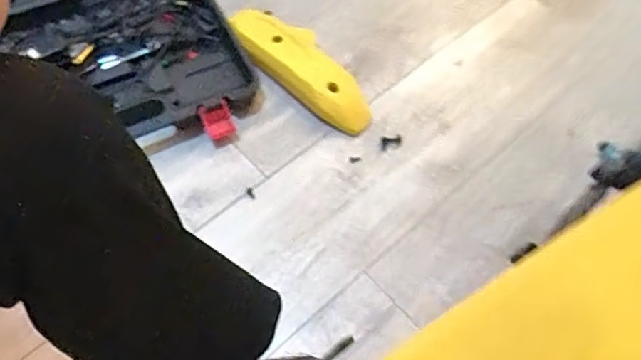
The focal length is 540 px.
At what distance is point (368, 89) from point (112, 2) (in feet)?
1.500

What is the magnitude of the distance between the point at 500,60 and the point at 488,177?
0.718 ft

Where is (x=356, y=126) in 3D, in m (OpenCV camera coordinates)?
(0.056, -0.082, 0.836)

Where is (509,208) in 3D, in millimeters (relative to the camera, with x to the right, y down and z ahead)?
(273, 41, 776)

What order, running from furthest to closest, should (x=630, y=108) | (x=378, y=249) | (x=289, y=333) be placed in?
(x=630, y=108) → (x=378, y=249) → (x=289, y=333)

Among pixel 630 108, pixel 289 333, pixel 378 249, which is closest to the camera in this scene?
pixel 289 333

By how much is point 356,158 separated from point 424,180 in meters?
0.107

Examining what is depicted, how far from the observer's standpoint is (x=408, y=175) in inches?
31.96

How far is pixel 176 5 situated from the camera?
0.900 metres

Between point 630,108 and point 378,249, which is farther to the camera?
point 630,108

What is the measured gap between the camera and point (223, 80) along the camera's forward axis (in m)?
0.864

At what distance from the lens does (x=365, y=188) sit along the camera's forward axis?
2.620 feet

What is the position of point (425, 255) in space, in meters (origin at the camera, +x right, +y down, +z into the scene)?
(0.145, 0.104, 0.745)

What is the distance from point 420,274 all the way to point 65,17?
2.332ft

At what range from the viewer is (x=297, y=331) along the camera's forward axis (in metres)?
0.683

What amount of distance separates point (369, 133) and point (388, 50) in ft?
0.561

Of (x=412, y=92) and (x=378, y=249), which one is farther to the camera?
(x=412, y=92)

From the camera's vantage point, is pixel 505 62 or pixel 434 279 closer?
pixel 434 279

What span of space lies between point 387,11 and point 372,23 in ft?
0.122

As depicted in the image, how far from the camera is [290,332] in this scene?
2.237 ft

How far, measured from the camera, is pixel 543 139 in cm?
84.8

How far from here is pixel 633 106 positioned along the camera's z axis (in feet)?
2.820

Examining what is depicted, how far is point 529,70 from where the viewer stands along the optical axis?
0.897 m
